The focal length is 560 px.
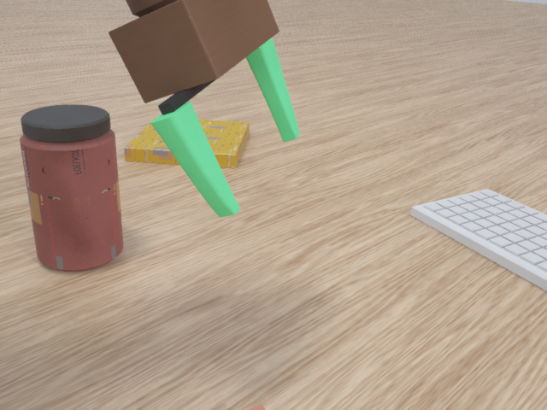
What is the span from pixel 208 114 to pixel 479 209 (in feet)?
1.819

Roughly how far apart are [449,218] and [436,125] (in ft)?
1.492

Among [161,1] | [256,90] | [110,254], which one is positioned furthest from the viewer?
[256,90]

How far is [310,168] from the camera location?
800 millimetres

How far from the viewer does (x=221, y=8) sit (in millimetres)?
310

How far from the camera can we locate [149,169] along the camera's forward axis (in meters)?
0.770

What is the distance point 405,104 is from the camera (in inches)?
46.16

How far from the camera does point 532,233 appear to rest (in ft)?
1.976

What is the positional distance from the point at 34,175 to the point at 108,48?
1282mm

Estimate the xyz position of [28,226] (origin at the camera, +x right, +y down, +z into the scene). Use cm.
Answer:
(-26.2, 2.3, 60.1)

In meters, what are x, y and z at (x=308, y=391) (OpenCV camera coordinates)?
(0.025, 0.131, 0.393)

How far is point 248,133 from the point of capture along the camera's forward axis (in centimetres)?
92.4

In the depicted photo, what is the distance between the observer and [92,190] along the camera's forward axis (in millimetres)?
493

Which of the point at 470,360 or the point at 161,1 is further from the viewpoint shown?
the point at 470,360

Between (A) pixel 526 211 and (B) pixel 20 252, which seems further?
(A) pixel 526 211

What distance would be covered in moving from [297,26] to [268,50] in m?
2.067

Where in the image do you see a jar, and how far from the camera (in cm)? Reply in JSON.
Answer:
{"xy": [73, 186], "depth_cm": 48.3}

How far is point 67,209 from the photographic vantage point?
19.29 inches
